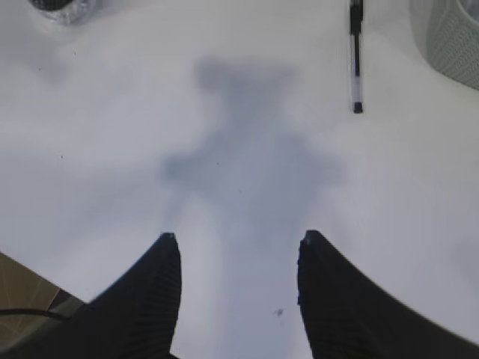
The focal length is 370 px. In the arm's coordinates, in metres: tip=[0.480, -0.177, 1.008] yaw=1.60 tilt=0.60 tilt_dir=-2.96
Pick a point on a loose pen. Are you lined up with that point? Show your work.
Loose pen: at (357, 52)
Going straight down, the gripper lands at: (259, 231)
Gap right in the image ≈ 0.102 m
Gap up in the image ≈ 0.177 m
Image right, in the arm's axes = (cos(yaw), sin(yaw)) = (cos(1.60), sin(1.60)) = (-0.029, 1.000)
Image up, in the arm's axes = (-sin(yaw), cos(yaw)) = (-1.000, -0.029)
Move = gap right × image right + gap up × image up = 0.102 × (-0.029, 1.000) + 0.177 × (-1.000, -0.029) = (-0.180, 0.097) m
New position = tip + move = (0.480, -0.177) + (-0.180, 0.097) = (0.300, -0.080) m
Length of the move = √((-0.180)² + 0.097²) = 0.204 m
Lined up (within 0.02 m)? 0.204 ≥ 0.02, so no
